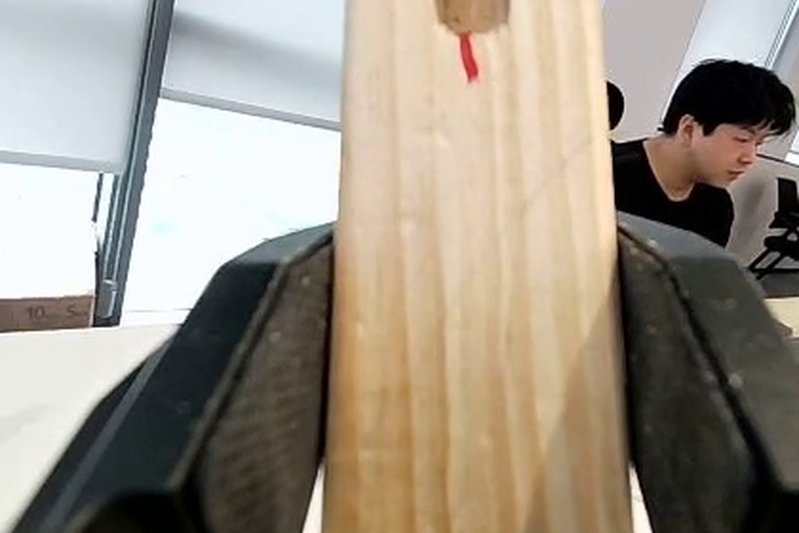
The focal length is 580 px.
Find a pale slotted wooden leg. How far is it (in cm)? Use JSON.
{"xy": [480, 493], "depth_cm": 7.5}
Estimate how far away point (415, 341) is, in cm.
7.9
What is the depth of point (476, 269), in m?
0.081
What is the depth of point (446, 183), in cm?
8.4
